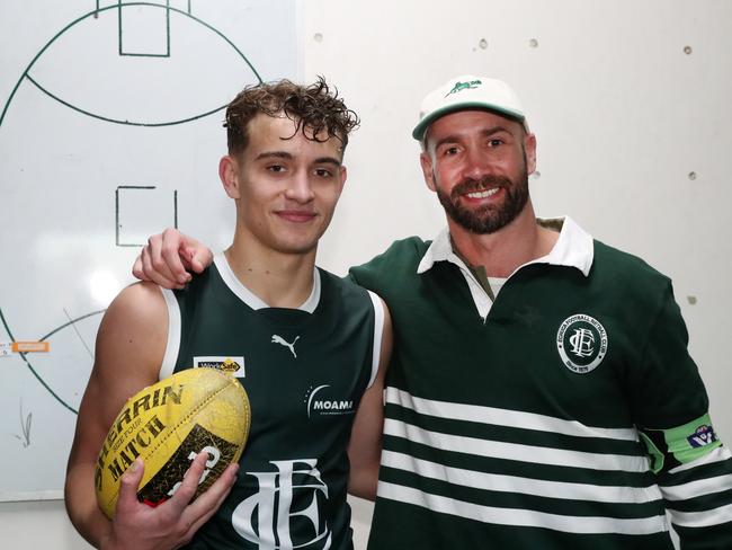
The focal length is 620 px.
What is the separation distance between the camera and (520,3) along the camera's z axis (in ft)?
5.07

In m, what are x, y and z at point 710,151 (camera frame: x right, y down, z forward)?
(0.89, -0.32, 1.62)

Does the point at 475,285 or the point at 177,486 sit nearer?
the point at 177,486

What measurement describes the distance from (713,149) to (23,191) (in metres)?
1.68

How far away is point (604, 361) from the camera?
3.37 ft

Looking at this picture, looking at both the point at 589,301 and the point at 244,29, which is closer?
the point at 589,301

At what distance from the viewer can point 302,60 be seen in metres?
1.47

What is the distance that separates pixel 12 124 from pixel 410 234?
930 millimetres

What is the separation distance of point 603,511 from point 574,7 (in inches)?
47.4

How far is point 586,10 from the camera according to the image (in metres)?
1.57

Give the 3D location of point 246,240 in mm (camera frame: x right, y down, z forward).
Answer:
(-206, -59, 1069)

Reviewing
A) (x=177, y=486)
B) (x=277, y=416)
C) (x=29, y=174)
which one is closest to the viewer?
(x=177, y=486)

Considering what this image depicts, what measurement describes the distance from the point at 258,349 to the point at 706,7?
1.46 metres

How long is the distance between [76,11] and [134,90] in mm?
212

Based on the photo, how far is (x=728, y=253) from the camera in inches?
63.9

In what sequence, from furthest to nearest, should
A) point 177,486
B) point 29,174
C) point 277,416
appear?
point 29,174 > point 277,416 > point 177,486

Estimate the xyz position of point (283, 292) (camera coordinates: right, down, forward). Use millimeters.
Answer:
(-144, 30, 1080)

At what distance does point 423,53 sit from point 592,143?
0.49 meters

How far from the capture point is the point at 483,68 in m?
1.54

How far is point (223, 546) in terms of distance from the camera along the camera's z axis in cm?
95

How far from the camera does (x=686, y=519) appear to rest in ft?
3.42

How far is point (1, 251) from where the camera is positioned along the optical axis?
1348mm

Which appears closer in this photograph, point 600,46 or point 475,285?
point 475,285
